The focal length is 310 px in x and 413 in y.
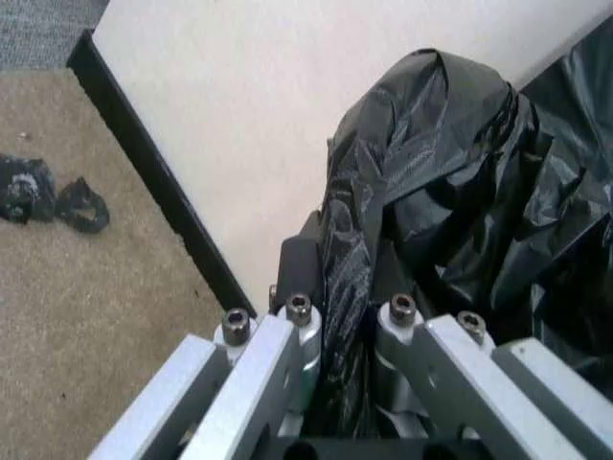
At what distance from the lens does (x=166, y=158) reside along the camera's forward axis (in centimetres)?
50.6

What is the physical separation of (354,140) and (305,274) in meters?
0.047

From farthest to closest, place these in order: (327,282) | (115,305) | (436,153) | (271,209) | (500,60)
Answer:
(271,209), (115,305), (500,60), (436,153), (327,282)

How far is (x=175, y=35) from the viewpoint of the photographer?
0.445m

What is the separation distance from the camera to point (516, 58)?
0.342 m

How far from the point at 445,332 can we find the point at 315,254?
48 mm

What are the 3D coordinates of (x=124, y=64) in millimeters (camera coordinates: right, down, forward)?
(-280, -195, 477)

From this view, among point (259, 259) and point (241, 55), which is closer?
point (241, 55)

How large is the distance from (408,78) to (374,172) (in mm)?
40

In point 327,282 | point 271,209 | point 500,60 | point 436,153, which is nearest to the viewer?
point 327,282

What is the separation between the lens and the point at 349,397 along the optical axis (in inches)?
3.82

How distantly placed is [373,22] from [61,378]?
47.0 centimetres

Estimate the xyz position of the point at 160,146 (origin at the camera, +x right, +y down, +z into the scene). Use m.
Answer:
(-0.236, -0.105, 0.502)

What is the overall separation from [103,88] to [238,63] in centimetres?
23.4

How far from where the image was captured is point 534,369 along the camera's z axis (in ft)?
0.229

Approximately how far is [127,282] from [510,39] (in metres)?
0.531

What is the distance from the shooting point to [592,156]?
0.992ft

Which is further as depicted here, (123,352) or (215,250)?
(215,250)

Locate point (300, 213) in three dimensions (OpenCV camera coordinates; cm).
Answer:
(-0.6, -2.1, 47.4)

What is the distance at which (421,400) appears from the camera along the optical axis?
0.275ft

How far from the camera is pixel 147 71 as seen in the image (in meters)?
0.471

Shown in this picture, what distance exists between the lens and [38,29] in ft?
1.581

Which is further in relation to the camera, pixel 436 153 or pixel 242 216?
pixel 242 216
